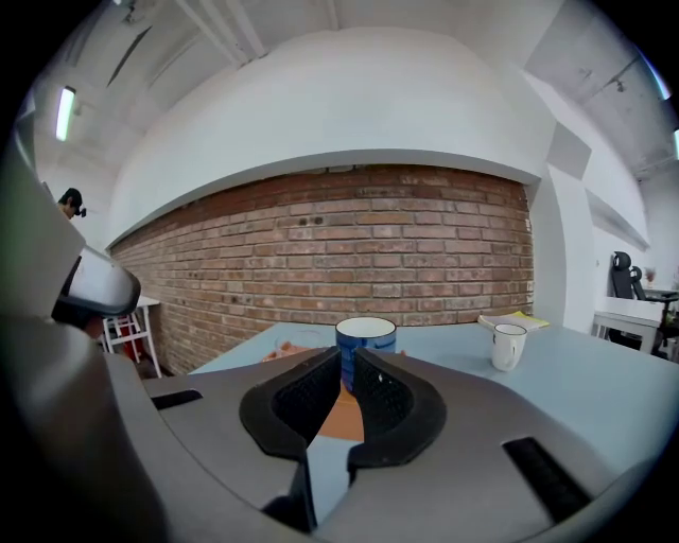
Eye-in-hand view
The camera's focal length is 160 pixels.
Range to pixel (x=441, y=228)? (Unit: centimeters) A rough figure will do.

The depth is 58 cm.

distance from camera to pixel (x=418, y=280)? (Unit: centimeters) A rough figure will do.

Maybe 59 cm.

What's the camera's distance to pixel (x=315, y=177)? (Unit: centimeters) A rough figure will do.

Close to 65 cm.

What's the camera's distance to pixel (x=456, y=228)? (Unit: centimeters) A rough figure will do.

That's 57 cm.

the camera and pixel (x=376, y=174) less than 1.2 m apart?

Yes

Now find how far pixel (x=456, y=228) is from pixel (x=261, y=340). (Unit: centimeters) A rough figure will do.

84 cm

